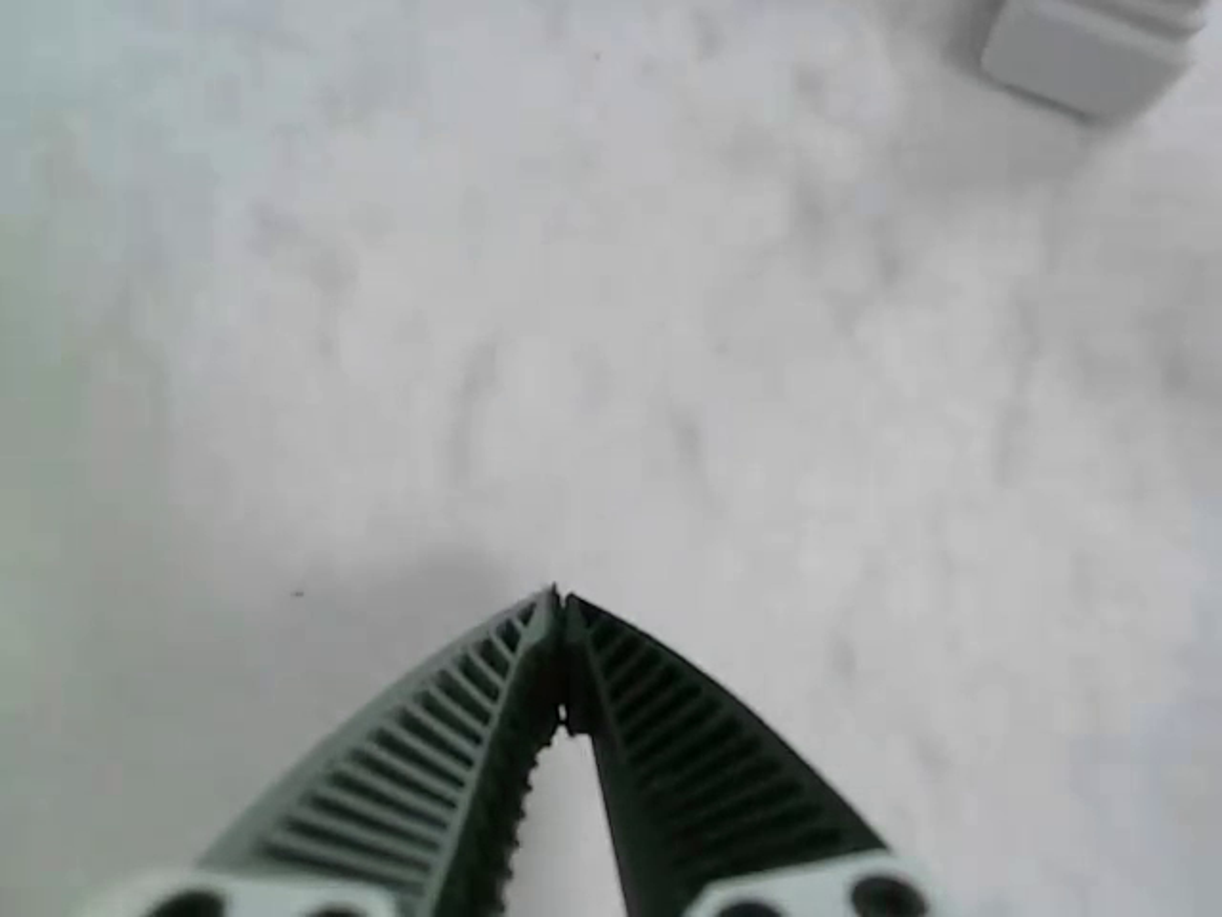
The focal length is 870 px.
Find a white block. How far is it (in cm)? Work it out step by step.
Position in the image: (1087, 44)
Edge pixels: (980, 61), (1186, 61)
Span in the image = 1186 - 980 = 206 px
Physical span ~ 2.9 cm
Distance = focal length * physical span / span in the image = 870 * 2.9 / 206 = 12.2 cm
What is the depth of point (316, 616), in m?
0.126
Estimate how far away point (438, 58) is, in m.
0.133
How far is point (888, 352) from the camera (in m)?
0.128
